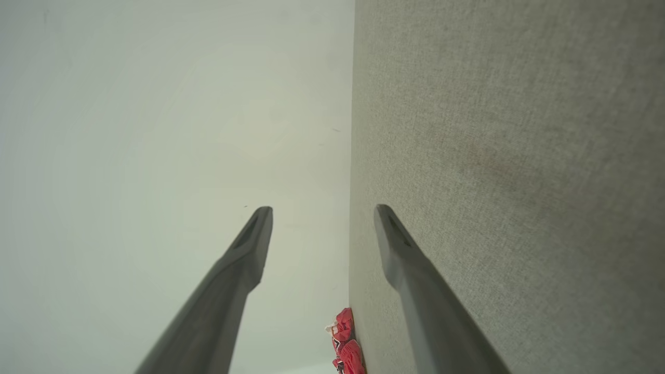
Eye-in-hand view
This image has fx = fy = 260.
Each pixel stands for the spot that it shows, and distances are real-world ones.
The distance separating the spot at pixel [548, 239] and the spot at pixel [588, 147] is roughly 4.1 cm.
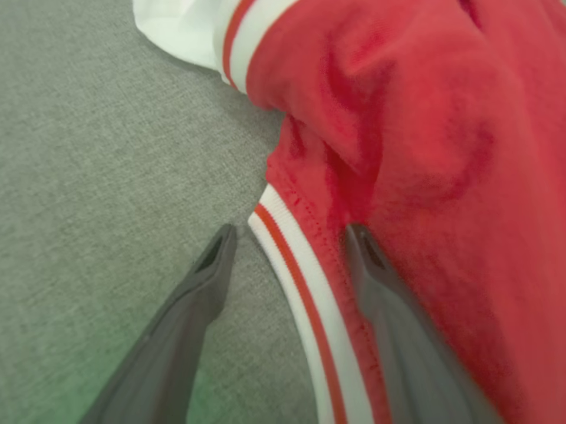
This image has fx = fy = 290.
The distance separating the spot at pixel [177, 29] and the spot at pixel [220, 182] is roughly 7.5 cm.
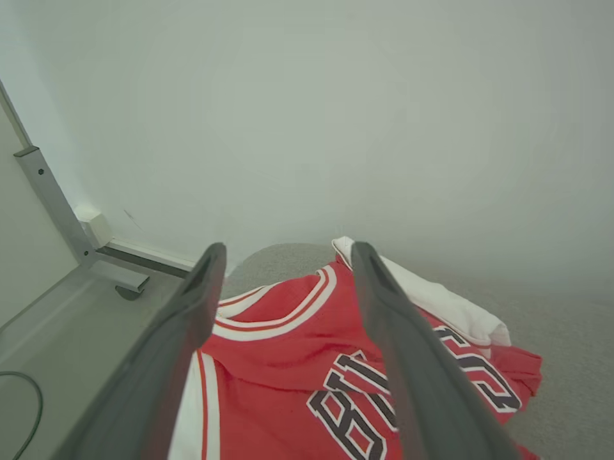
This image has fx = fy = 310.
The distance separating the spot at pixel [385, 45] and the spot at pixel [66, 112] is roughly 59.3 cm.
